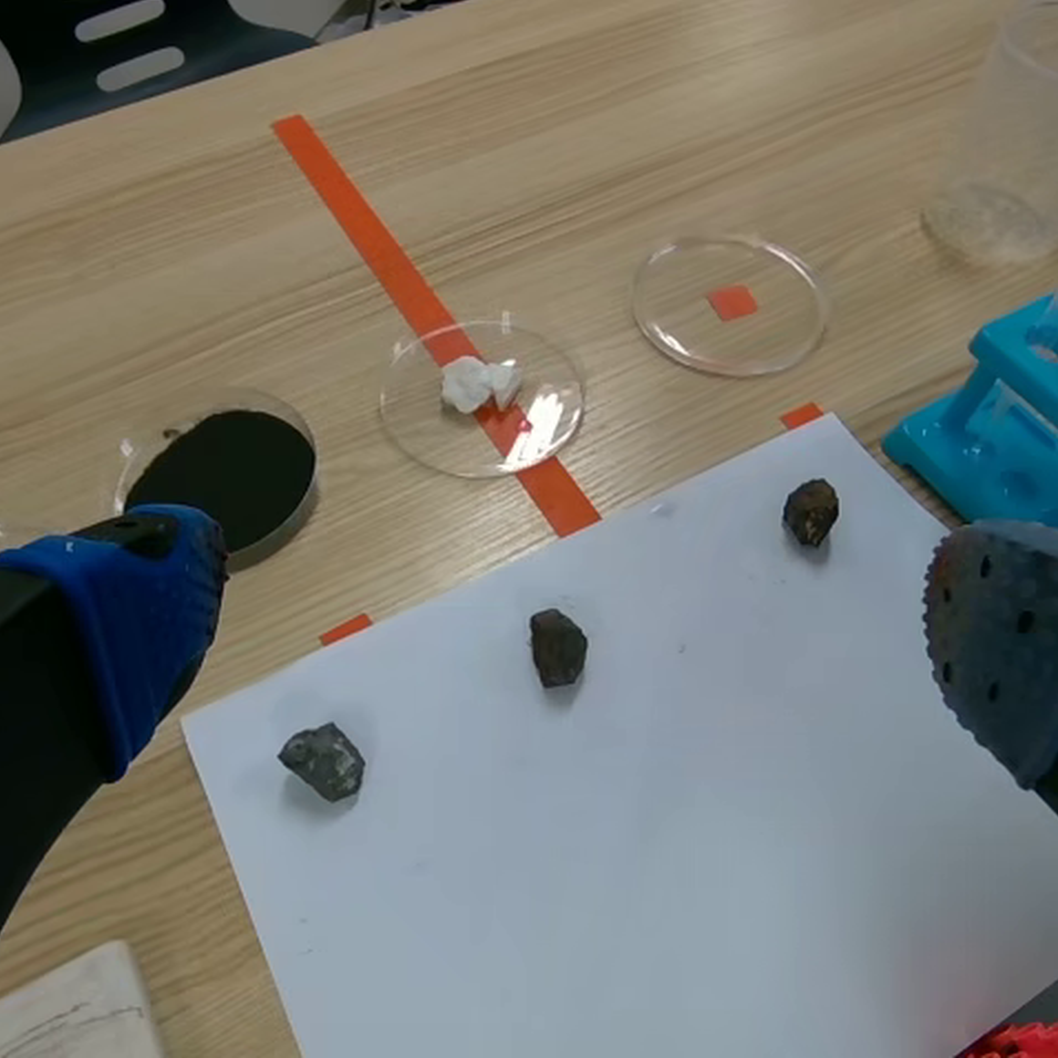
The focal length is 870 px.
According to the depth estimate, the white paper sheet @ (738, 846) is 28.7 centimeters from the camera.
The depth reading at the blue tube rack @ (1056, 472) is 34.4 centimeters.
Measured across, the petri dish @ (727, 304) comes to 9.3 centimeters.
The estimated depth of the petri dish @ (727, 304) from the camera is 41.7 centimeters.
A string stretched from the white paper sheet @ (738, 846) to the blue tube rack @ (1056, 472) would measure 20.2 centimeters.
